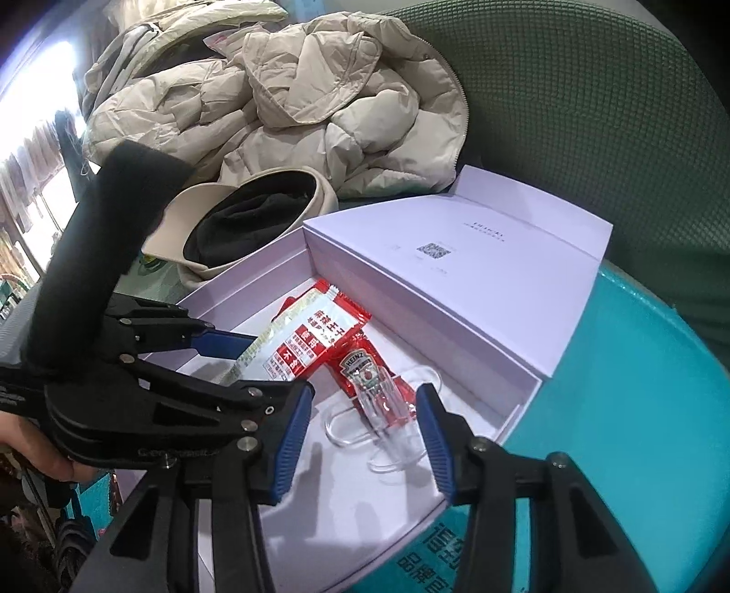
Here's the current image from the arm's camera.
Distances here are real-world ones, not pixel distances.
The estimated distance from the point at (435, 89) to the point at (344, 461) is 45.3 centimetres.
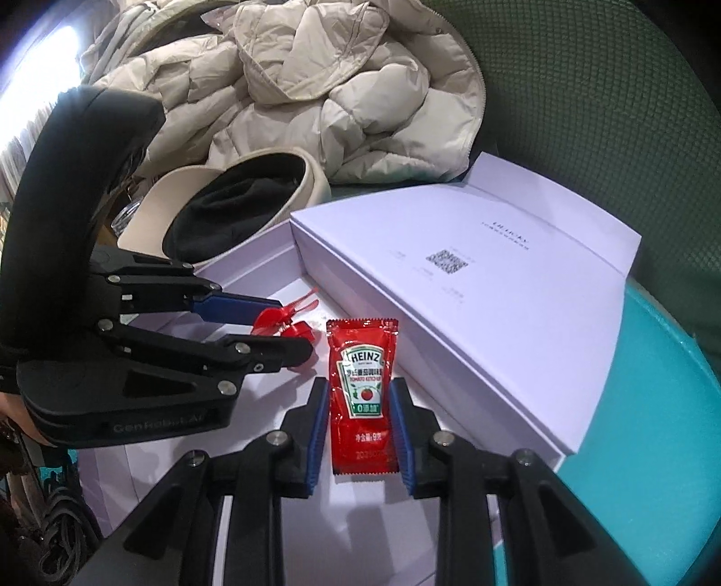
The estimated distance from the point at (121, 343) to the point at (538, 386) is 15.9 centimetres.
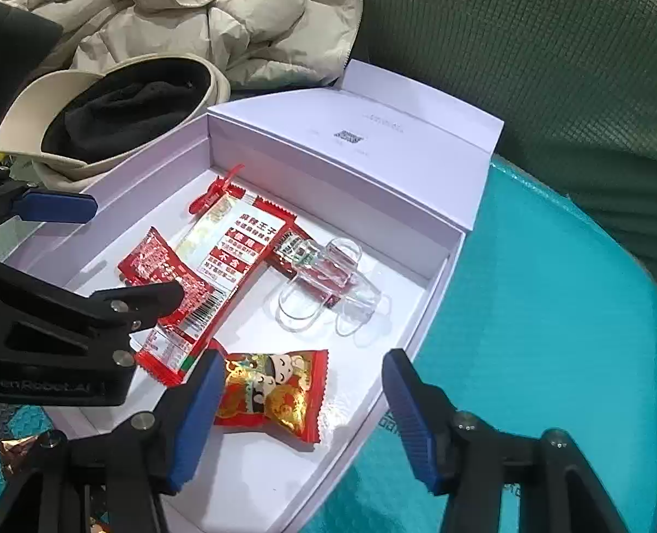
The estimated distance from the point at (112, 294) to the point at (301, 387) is 9.9 centimetres.
